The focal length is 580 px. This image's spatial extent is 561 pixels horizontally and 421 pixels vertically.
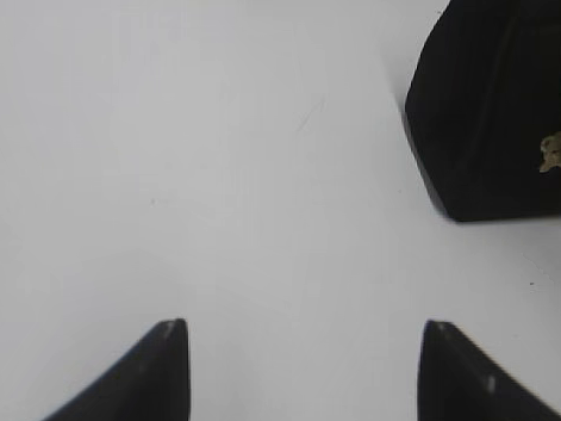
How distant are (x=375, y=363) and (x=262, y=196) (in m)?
0.168

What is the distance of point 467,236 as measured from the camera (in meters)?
0.467

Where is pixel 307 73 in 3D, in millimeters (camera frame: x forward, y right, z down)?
(600, 28, -141)

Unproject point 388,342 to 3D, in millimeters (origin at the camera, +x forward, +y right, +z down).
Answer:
(402, 74, 91)

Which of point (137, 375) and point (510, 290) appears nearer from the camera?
point (137, 375)

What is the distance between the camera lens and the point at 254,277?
43.2 centimetres

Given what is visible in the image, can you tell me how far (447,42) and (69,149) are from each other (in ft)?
1.079

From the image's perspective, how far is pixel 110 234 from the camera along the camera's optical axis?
0.454 meters

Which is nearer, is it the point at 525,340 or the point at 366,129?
the point at 525,340

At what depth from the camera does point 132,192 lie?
48.3 centimetres

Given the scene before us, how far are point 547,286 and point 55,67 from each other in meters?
0.493

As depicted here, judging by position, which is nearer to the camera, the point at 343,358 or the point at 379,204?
the point at 343,358

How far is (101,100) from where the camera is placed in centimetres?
55.9

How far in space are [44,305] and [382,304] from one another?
0.237 metres

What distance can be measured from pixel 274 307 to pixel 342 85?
0.269 meters

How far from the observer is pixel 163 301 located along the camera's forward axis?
41.6 centimetres

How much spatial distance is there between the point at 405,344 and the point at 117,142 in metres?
0.300

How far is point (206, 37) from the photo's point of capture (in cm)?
63.6

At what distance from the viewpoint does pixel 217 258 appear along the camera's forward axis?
44.3 cm

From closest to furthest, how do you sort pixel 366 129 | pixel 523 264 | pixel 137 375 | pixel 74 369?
pixel 137 375
pixel 74 369
pixel 523 264
pixel 366 129

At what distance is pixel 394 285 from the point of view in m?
0.432

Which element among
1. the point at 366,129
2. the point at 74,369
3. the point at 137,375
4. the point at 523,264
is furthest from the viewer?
the point at 366,129

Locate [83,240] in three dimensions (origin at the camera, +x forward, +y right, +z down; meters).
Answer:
(0.449, -0.149, 0.023)
